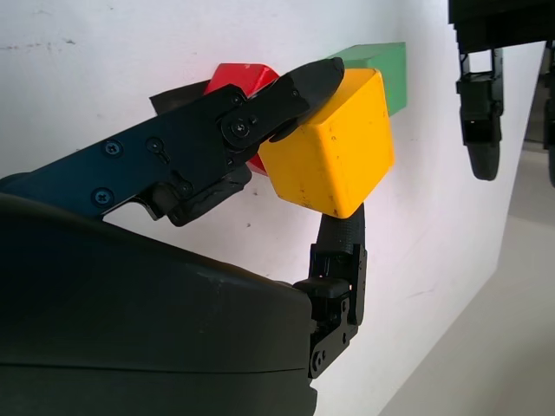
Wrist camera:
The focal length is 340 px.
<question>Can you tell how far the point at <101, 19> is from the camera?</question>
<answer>I'd say 16.2cm.</answer>
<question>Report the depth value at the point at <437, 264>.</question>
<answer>Close to 59.7cm.</answer>
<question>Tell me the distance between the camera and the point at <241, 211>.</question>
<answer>Depth: 25.4cm.</answer>
